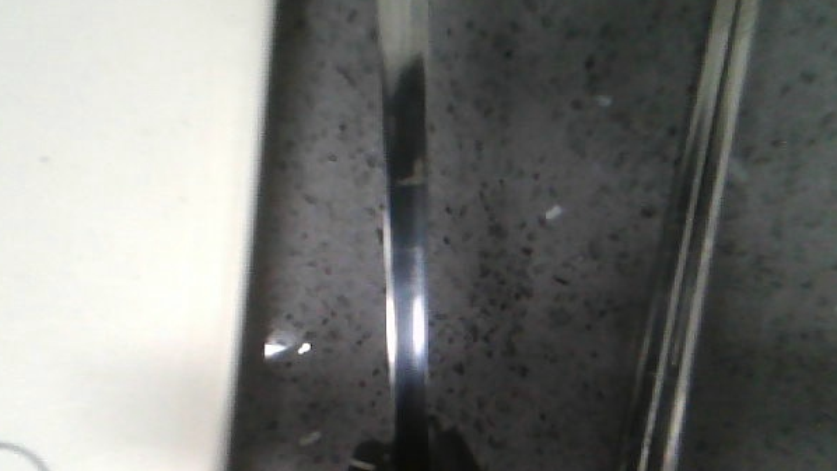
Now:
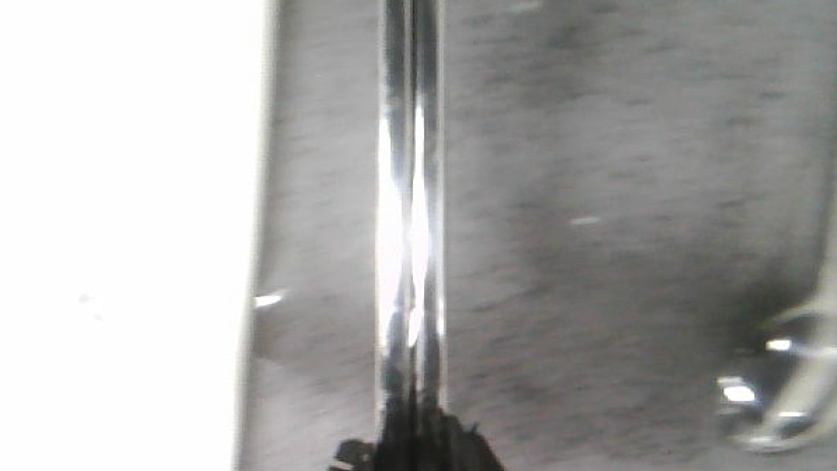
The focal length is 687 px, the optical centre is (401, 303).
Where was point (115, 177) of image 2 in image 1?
[65, 418]
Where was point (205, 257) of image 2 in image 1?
out of view
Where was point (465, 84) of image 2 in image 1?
[469, 301]
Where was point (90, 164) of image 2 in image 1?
[36, 404]
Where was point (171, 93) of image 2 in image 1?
[129, 323]
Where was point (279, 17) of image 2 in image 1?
[252, 234]
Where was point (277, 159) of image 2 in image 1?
[253, 389]
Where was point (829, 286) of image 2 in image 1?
out of view
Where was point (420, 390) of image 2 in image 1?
moved
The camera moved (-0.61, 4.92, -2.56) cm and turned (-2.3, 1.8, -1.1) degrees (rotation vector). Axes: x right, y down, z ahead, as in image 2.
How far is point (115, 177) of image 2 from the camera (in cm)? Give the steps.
Same point in image 1: (65, 418)
Lens distortion: small
Without the rotation = (65, 418) rotated by (2.3, -1.8, 1.1) degrees = (38, 385)
Shift in y = 385 - 177 = 208 px
Pixels from centre = 385 - 303 = 82 px
Depth = (focal length × move down - pixels from centre × move ahead) / shift = (687 × 4.92 - 82 × (-2.56)) / 208 = (3380.04 - (-209.92)) / 208 = 3589.96 / 208 = 17.3 cm
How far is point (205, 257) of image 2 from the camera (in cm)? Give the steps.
Same point in image 1: out of view, so can't triangulate
Depth ≈ 17.9 cm
